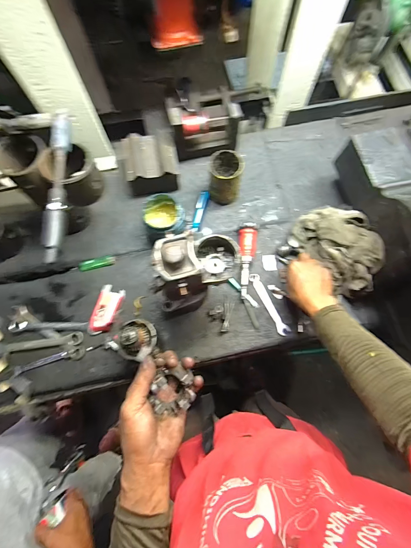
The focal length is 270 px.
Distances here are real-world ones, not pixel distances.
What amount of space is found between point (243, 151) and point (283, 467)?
2.366 feet

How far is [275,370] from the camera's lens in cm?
130.5

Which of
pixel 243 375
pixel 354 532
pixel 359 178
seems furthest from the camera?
pixel 243 375

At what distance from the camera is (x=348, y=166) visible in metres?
0.637

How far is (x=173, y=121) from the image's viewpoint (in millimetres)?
613

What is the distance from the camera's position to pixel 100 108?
1.018m

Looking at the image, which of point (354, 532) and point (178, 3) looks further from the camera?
point (178, 3)

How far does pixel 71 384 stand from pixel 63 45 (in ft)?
2.477

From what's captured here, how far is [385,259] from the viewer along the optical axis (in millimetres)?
543

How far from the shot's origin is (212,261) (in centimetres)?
49.4

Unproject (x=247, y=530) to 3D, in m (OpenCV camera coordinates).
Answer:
(0.042, 0.253, 0.267)

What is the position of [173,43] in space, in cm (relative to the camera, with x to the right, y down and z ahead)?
(-8.5, -61.7, 72.5)

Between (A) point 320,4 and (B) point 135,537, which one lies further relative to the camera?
(A) point 320,4

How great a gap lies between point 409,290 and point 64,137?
0.686 meters

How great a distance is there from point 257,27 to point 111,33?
1.447 metres

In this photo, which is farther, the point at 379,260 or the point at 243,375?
the point at 243,375

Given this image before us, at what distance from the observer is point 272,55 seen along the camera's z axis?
1.001 meters

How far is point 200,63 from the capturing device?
1903 mm

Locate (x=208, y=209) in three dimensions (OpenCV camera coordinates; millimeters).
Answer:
(7, -167, 701)

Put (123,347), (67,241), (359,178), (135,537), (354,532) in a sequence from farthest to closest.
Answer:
(67,241) → (359,178) → (123,347) → (135,537) → (354,532)

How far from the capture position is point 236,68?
4.503 ft

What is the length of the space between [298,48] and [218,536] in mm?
972

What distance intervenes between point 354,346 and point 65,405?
52.49 inches
